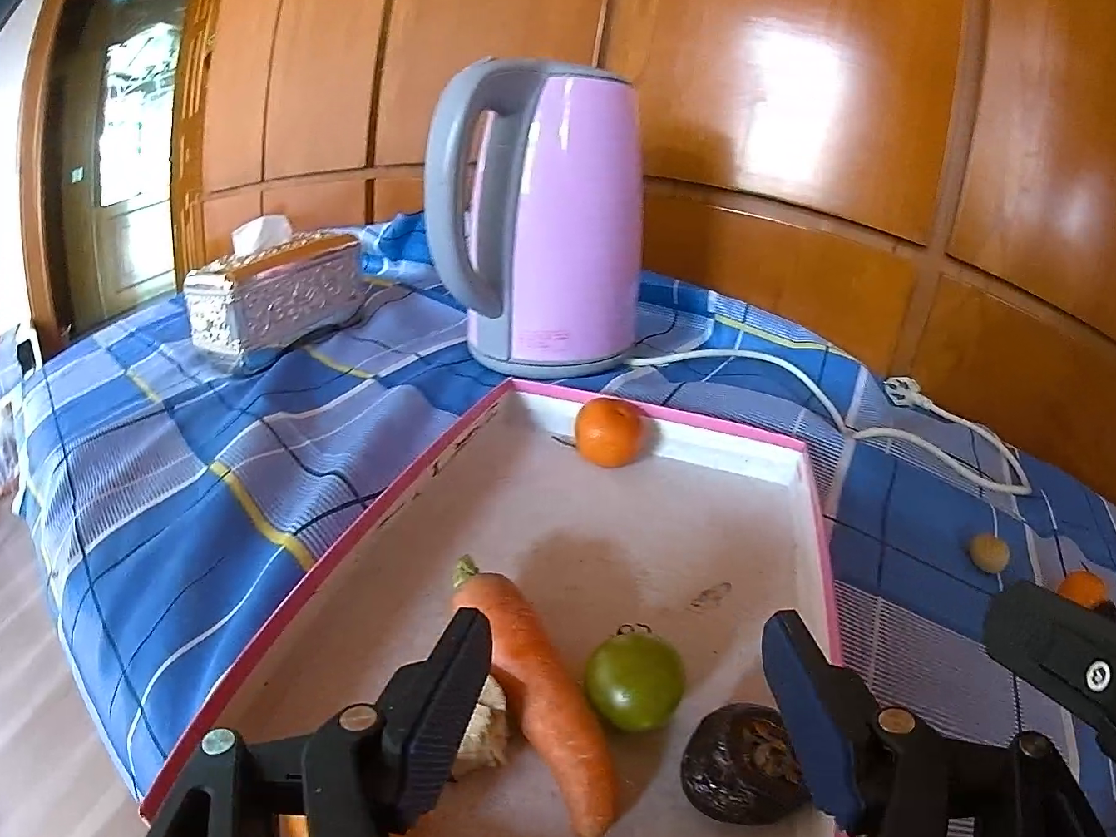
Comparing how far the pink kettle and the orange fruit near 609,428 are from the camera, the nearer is the orange fruit.
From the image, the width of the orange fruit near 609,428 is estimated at 3.8 centimetres.
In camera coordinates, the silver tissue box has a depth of 33.4 centimetres.
